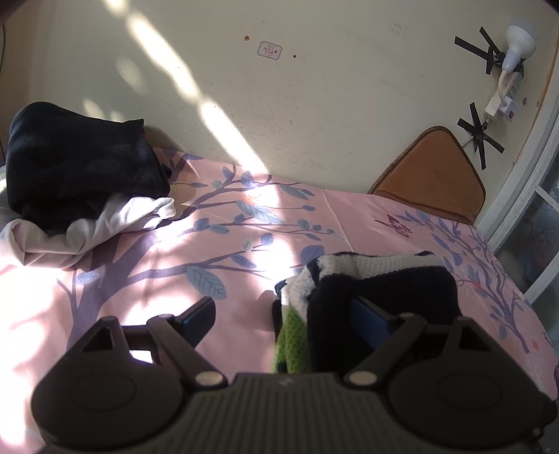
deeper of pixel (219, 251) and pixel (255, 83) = Pixel (255, 83)
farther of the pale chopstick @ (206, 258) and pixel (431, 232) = Not in this picture
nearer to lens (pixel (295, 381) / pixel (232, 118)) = Pixel (295, 381)
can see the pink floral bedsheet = YES
